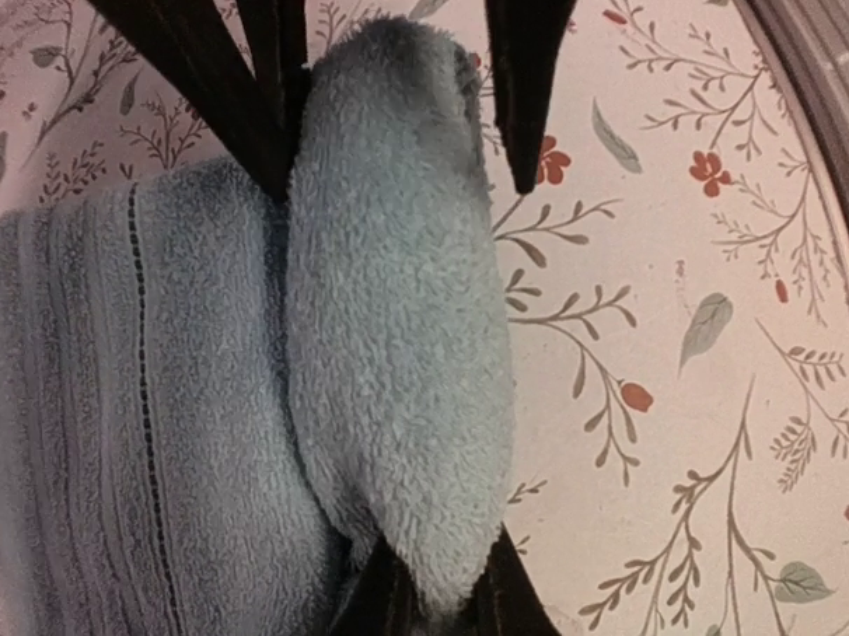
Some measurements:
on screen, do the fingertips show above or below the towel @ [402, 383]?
below
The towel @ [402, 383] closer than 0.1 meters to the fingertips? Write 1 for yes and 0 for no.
1
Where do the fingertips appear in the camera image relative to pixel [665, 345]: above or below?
below
